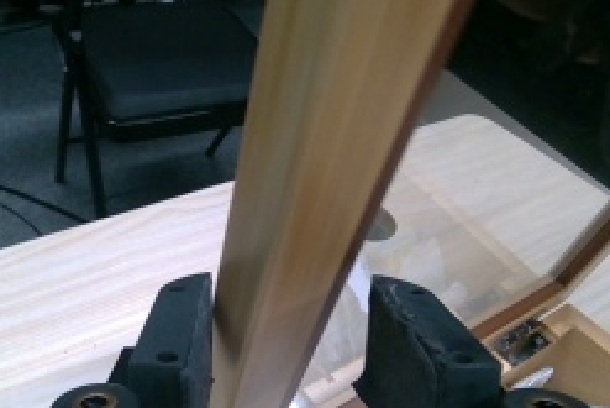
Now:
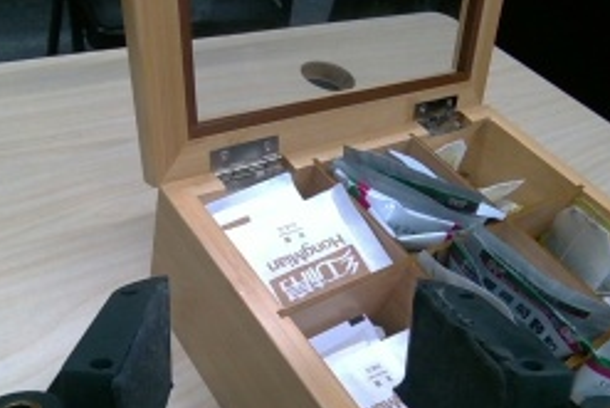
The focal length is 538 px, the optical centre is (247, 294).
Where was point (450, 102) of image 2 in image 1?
[536, 316]
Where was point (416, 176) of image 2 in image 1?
out of view
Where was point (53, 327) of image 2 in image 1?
out of view
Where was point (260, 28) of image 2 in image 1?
hidden
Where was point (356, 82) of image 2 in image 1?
hidden
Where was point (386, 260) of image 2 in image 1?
out of view
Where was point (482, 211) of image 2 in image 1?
out of view
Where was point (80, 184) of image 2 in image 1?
out of view
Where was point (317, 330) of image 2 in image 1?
out of view
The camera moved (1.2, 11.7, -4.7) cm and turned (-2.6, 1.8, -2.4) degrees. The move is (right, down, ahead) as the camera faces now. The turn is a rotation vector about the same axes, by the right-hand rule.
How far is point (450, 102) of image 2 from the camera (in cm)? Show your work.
In image 1: (536, 316)
Lens distortion: small
Without the rotation = (536, 316) rotated by (2.6, -1.8, 2.4) degrees = (514, 303)
Parallax in y = 303 − 102 = 201 px
Pixels from centre = 303 − 294 = 9 px
Depth = (focal length × move down − pixels from centre × move ahead) ÷ parallax = (538 × 11.7 − 9 × (-4.7)) ÷ 201 = (6294.6 − (-42.3)) ÷ 201 = 6336.9 ÷ 201 = 31.5 cm
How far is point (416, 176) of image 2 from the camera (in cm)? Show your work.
In image 1: out of view, so can't triangulate
Depth by eye ≈ 25.3 cm
